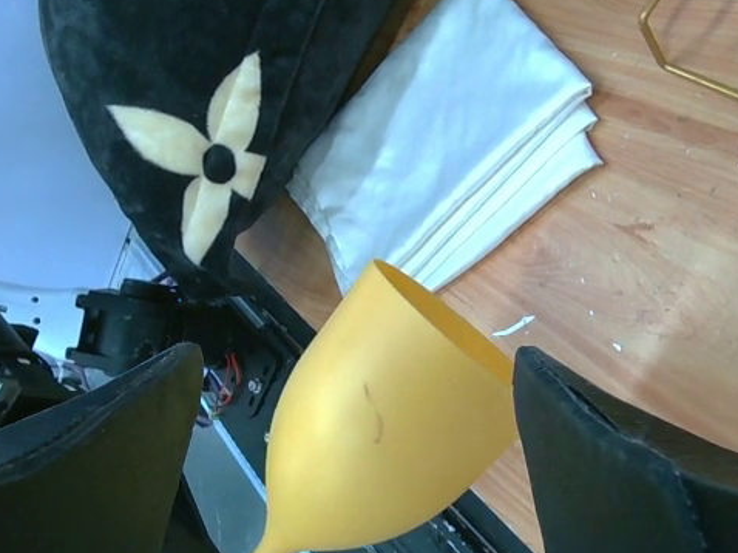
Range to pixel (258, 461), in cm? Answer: Approximately 56.7 cm.
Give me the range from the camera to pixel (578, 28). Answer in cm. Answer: Pixel (578, 28) sits about 40.1 cm away.
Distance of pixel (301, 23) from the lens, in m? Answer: Maybe 0.429 m.
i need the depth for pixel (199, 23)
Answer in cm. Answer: Depth: 42.7 cm.
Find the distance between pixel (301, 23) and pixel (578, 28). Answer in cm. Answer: About 19.1 cm.
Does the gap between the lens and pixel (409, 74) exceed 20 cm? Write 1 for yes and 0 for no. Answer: 1
